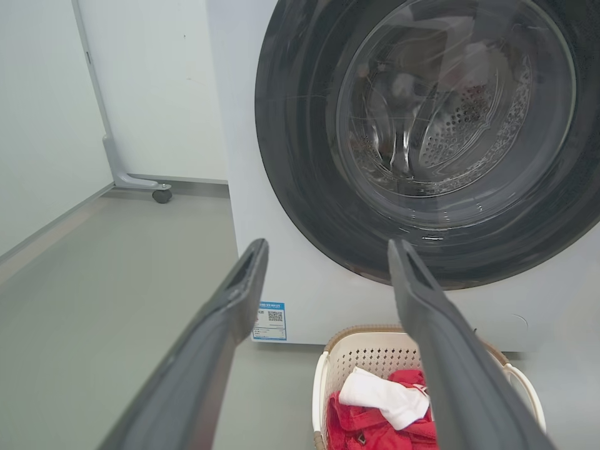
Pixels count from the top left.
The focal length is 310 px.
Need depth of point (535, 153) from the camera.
About 404 mm
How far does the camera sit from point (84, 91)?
About 1091 mm
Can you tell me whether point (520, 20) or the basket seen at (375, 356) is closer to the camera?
Point (520, 20)
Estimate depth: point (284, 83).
About 370 mm
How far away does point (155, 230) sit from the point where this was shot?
About 1080 mm
